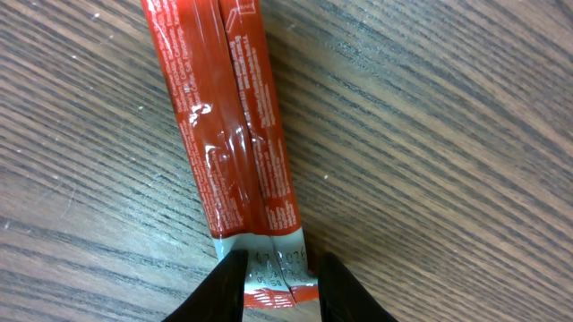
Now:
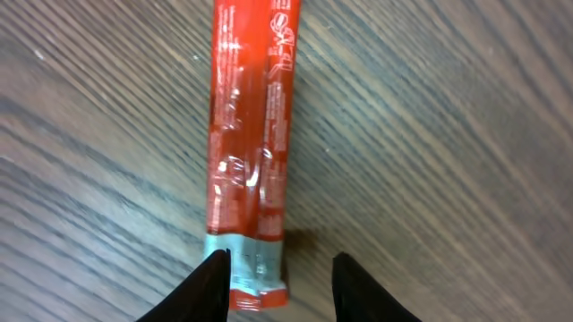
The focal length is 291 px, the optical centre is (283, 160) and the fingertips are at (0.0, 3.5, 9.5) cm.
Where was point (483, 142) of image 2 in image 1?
[522, 121]
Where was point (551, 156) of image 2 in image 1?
out of view
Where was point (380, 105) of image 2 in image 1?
[381, 109]
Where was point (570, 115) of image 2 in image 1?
out of view
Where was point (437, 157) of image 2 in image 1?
[464, 154]
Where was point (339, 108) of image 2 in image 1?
[330, 125]
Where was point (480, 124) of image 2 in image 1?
[516, 100]
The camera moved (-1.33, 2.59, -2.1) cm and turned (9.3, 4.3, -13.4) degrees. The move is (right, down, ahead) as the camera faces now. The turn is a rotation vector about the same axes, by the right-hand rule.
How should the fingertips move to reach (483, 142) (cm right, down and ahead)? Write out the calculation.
In image 1: (522, 121)
Lens distortion: small
With the camera's turn undone = (522, 121) rotated by (-9.3, -4.3, 13.4) degrees = (486, 220)
Disparity in y = 220 - 142 = 78 px
Pixels from centre = 220 - 160 = 60 px
Depth = (focal length * move down - pixels from centre * move ahead) / disparity = (291 * 2.59 - 60 * (-2.1)) / 78 = (753.69 - (-126)) / 78 = 879.69 / 78 = 11.3 cm
Right of the camera = (x - centre x) * depth / focal length = (483 - 283) * 11.3 / 291 = 7.8 cm
Down from the camera = (y - centre y) * depth / focal length = (142 - 160) * 11.3 / 291 = -0.7 cm
Offset = (right, down, depth) - fingertips = (7.8, -0.7, 11.3) - (0.0, 3.5, 9.5) = (7.8, -4.2, 1.8) cm
Would the fingertips close on that exact spot? no
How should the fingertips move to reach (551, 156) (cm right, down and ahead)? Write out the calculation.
In image 1: out of view, so can't triangulate
Estimated depth ~ 11.3 cm
Right of the camera = (x - centre x) * depth / focal length = (551 - 283) * 11.3 / 291 = 10.4 cm
Down from the camera = (y - centre y) * depth / focal length = (156 - 160) * 11.3 / 291 = -0.2 cm
Offset = (right, down, depth) - fingertips = (10.4, -0.2, 11.3) - (0.0, 3.5, 9.5) = (10.4, -3.7, 1.8) cm
Would the fingertips close on that exact spot? no
